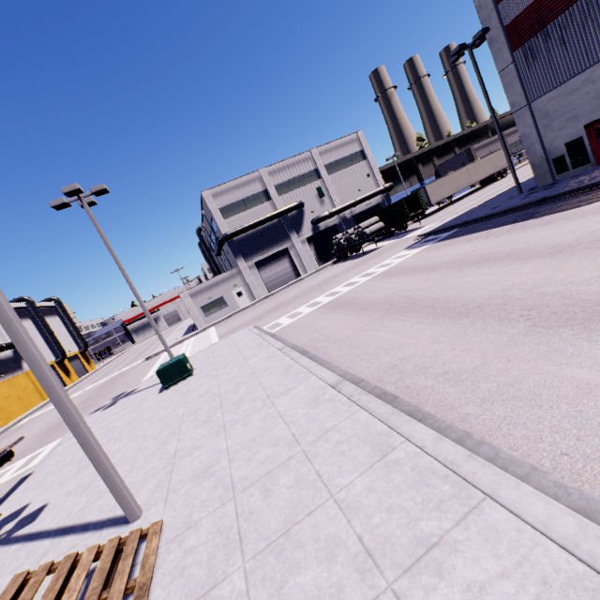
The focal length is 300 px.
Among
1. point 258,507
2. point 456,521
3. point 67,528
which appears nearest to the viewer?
point 456,521

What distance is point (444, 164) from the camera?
58.0 metres

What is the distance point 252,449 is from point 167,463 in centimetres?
252

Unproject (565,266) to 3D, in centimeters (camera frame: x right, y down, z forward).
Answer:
(664, -83, 750)

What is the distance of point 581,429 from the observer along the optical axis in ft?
11.2

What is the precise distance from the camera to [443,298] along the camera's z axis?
930cm

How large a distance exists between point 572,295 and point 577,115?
56.6 feet

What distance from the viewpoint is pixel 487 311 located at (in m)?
7.18

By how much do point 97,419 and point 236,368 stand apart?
861cm

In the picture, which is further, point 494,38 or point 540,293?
point 494,38

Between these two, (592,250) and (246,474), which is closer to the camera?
(246,474)

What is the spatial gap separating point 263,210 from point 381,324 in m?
33.2

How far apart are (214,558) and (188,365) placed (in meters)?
11.5

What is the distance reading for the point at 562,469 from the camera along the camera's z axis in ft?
10.3

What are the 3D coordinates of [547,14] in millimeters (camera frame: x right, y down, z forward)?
(12876, -14824, 15578)

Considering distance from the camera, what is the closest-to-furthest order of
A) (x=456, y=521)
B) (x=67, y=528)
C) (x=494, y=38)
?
(x=456, y=521), (x=67, y=528), (x=494, y=38)

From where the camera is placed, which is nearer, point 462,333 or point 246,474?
point 246,474

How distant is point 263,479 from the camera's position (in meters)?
4.73

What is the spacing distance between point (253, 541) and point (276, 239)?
38047 millimetres

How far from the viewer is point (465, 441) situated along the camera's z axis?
392 cm

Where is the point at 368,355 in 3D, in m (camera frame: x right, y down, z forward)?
(1.82, 1.47, 7.91)

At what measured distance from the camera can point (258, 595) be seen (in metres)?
3.07

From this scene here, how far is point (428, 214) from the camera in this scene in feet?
138
